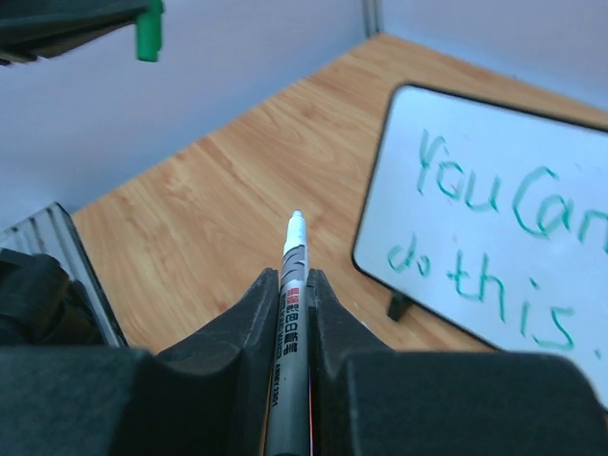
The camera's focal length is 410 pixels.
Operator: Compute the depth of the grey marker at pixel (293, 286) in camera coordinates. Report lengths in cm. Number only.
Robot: 13.4
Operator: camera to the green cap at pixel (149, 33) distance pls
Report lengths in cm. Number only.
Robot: 20.6
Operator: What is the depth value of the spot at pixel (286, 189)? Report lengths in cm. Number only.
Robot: 61.7
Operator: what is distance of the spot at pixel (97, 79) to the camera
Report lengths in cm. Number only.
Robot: 64.8
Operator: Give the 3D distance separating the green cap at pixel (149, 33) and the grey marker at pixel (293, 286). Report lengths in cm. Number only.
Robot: 15.5
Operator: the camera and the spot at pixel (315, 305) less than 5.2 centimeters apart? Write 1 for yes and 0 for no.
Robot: 0
